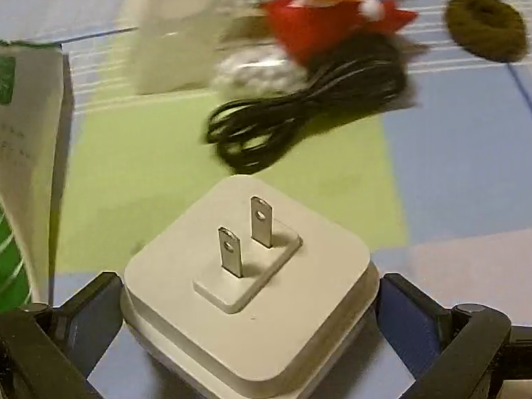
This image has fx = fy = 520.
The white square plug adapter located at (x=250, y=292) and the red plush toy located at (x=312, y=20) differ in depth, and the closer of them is the white square plug adapter.
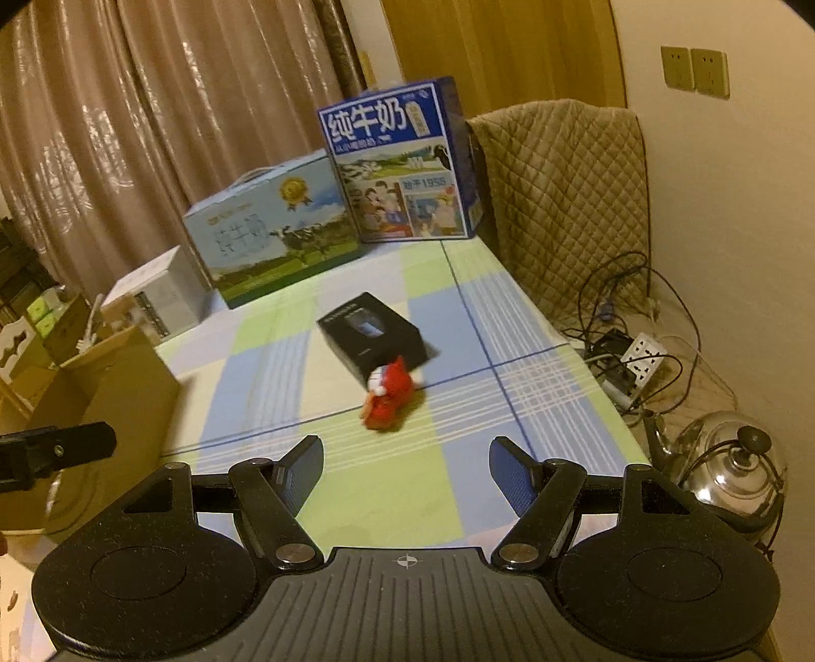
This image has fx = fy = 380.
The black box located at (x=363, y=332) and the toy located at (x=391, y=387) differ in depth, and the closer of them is the toy.
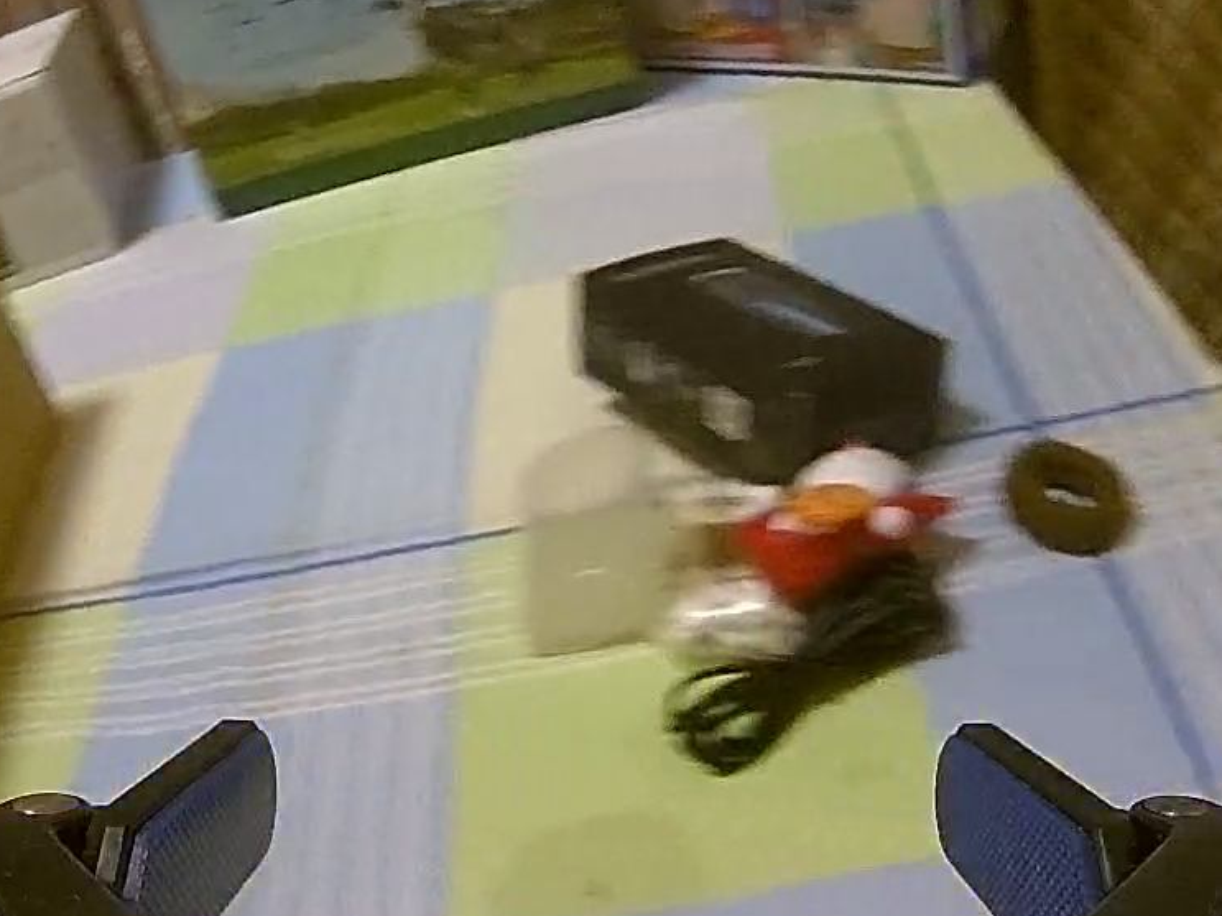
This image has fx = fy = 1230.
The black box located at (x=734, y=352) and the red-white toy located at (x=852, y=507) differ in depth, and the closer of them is the red-white toy.
